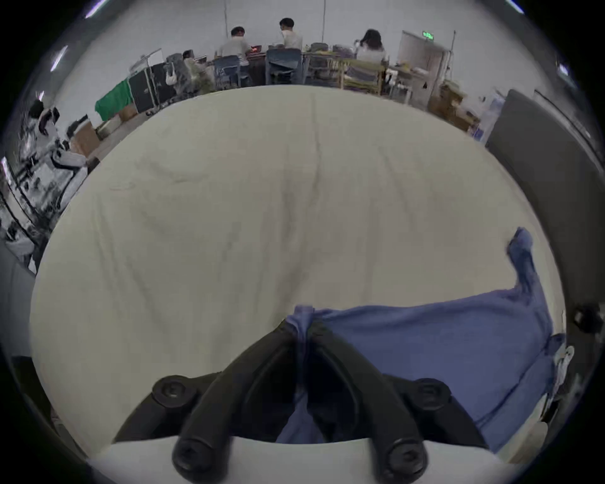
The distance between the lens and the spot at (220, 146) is 29.5 centimetres.
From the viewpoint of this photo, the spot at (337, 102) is 48.9 centimetres away.
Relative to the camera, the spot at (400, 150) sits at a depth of 31.6 centimetres.
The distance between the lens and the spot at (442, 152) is 35.7 centimetres.
